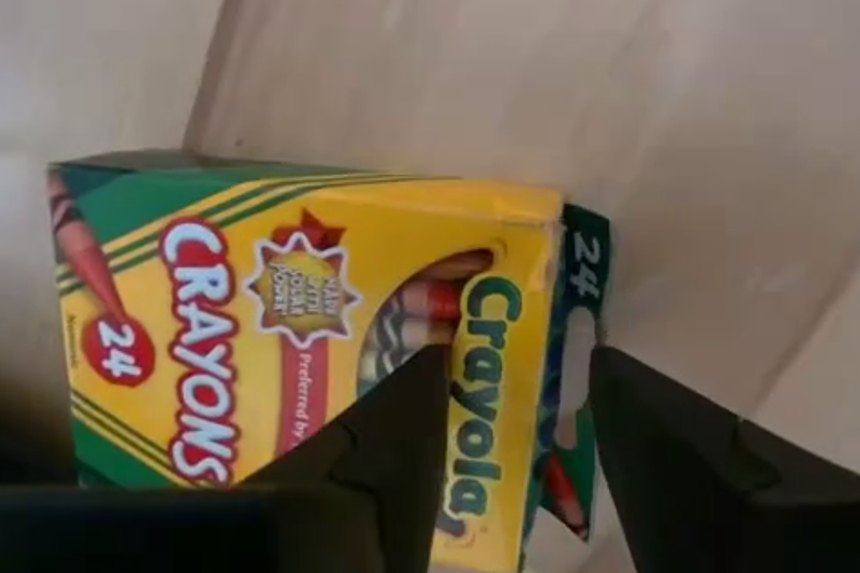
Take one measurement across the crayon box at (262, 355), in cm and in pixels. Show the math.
Actual span: about 9.1 cm
Edge pixels: (66, 338), (545, 381)
Span in pixels = sqrt((545 - 66)^2 + (381 - 338)^2) = 481 px
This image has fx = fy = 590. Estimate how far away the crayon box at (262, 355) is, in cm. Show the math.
Distance = focal length * actual span / span in pixels = 590 * 9.1 / 481 = 11.2 cm
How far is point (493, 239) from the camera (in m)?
0.097
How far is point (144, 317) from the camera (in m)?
0.109
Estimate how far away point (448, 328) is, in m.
0.101
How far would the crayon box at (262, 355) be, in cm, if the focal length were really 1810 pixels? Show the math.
Distance = focal length * actual span / span in pixels = 1810 * 9.1 / 481 = 34.2 cm
